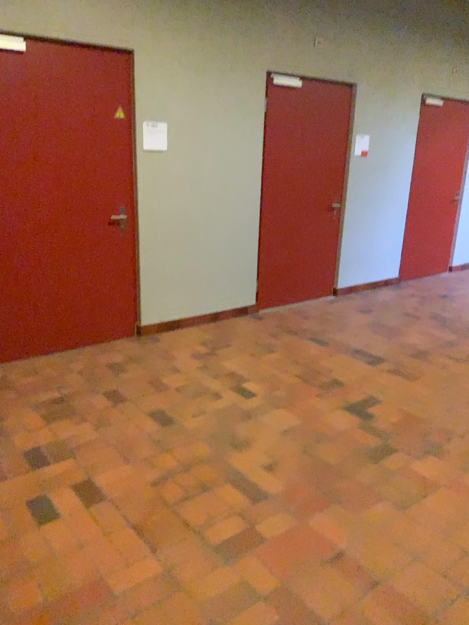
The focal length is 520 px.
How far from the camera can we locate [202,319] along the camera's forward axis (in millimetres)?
4727

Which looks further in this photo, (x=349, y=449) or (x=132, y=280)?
(x=132, y=280)

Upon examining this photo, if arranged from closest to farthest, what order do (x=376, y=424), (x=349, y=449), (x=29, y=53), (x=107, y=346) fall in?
(x=349, y=449) < (x=376, y=424) < (x=29, y=53) < (x=107, y=346)

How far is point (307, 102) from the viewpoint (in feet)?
16.1

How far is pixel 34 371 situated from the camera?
367 cm

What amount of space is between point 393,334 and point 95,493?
2.93 m

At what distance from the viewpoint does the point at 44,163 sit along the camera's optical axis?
3602 mm

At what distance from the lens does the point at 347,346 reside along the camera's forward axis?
13.8 ft

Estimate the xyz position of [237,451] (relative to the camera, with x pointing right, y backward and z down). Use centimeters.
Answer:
(2, -270, 76)

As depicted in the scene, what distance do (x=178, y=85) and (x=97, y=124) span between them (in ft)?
2.42

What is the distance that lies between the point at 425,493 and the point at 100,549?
1469 mm

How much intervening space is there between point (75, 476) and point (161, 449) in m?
0.45

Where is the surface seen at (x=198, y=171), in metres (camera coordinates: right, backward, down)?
(-0.30, -4.36, -1.13)

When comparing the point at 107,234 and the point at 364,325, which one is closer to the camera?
the point at 107,234

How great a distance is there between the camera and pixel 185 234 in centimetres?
444

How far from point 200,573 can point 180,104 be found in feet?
11.1

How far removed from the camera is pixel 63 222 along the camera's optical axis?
3.79 m

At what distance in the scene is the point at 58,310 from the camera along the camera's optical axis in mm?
3918

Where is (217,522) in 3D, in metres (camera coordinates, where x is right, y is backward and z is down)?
(-0.07, -2.19, 0.91)

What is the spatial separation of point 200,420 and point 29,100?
93.2 inches

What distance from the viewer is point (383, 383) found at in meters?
3.63

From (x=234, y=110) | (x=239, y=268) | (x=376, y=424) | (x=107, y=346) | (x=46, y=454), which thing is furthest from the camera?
(x=239, y=268)

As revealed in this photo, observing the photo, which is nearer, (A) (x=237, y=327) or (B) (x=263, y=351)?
(B) (x=263, y=351)
